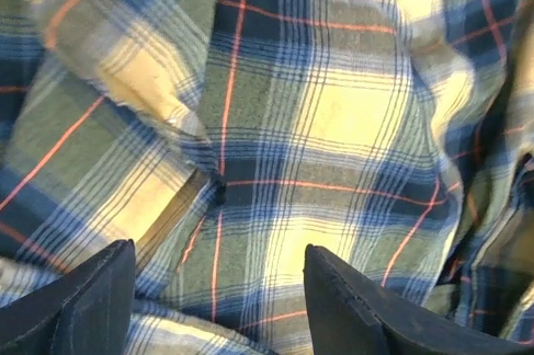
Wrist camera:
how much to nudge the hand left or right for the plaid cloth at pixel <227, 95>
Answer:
4mm right.
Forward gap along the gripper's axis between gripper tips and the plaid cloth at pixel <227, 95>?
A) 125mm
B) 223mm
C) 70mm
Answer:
A) 125mm
